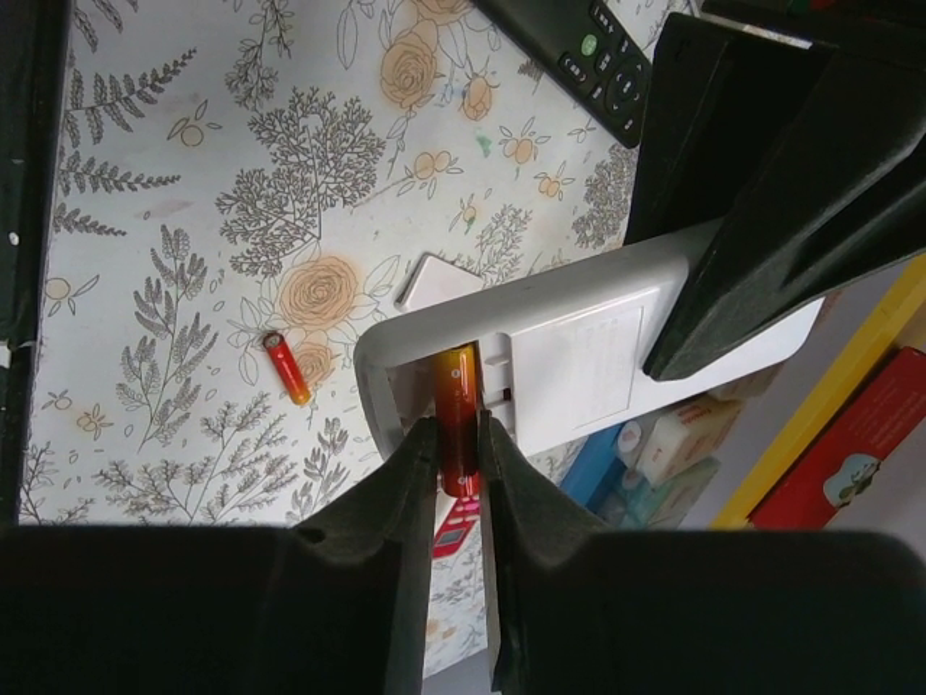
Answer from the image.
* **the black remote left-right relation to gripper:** right
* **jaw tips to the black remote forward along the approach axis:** 19.2 centimeters
